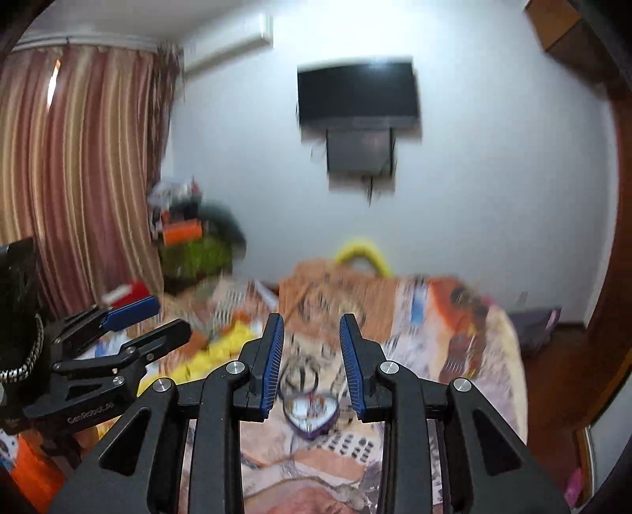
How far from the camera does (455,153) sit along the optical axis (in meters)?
1.151

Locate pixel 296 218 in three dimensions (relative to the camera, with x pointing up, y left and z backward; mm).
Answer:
(300, 77, -1684)

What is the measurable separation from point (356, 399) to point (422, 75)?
1.671 meters

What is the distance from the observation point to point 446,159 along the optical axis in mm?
1190

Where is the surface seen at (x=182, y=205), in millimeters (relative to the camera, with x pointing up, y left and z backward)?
(399, 884, -1532)

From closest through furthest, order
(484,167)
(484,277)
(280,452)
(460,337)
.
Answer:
(280,452), (460,337), (484,167), (484,277)

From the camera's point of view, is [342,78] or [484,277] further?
[484,277]

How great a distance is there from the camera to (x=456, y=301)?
2.356 ft

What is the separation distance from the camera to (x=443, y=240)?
1358 mm

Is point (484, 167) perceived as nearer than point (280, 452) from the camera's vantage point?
No

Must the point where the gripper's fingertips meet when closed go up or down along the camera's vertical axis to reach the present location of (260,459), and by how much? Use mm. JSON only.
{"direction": "down", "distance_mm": 285}

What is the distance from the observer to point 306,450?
0.295m

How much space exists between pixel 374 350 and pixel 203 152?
215.4 cm

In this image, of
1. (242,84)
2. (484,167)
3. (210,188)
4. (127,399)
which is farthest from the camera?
(210,188)

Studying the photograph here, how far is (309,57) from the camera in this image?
1.234 m

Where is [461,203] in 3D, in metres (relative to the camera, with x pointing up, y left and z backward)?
(0.354, -0.930, -1.240)

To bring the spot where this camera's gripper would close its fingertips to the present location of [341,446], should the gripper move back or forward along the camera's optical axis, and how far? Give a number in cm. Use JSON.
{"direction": "forward", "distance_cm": 16.4}

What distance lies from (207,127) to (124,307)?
2036 mm

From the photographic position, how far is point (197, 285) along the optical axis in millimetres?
1335

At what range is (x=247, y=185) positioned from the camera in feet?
5.700

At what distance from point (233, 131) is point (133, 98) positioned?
1030mm

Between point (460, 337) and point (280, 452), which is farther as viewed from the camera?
point (460, 337)

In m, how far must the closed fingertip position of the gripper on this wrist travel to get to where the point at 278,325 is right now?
0.027

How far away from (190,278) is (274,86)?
151.3 centimetres

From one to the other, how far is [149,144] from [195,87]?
65.8 cm

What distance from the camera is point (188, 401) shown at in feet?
0.204

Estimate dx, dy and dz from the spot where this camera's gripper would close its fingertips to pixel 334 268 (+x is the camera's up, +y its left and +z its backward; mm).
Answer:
(11, -100, -800)
